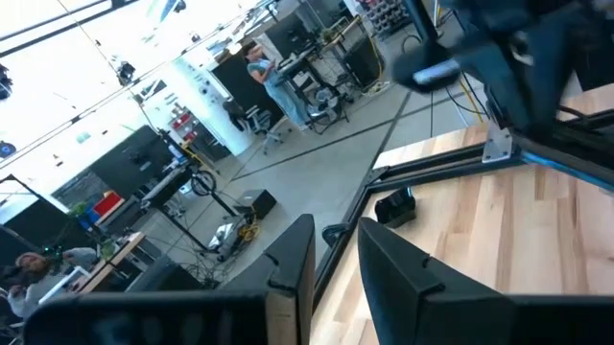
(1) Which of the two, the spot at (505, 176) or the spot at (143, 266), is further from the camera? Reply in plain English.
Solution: The spot at (143, 266) lies farther out.
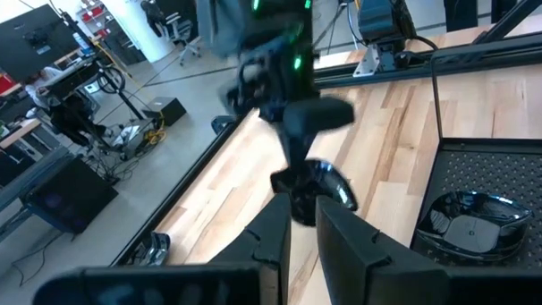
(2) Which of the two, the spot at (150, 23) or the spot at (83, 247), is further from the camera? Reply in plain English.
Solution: The spot at (150, 23) lies farther out.
